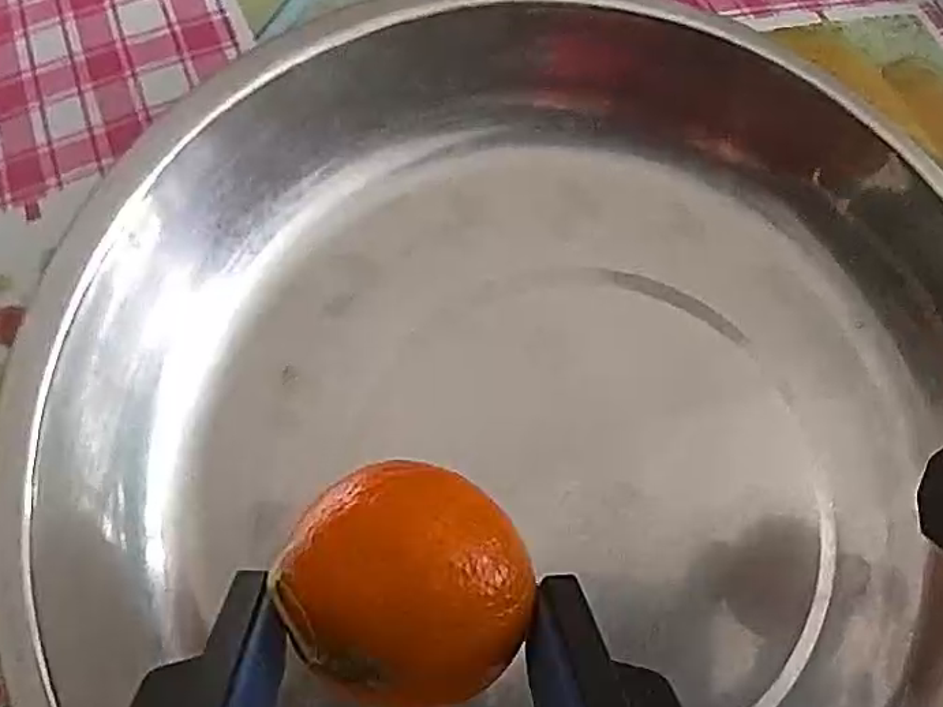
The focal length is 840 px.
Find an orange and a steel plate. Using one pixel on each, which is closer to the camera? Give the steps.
Orange: at (407, 573), depth ≈ 10.4 cm
Steel plate: at (573, 247), depth ≈ 18.8 cm
Depths: 10.4 < 18.8
Closer: orange
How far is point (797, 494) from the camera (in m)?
0.17
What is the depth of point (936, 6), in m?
0.25
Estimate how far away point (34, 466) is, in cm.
12.8
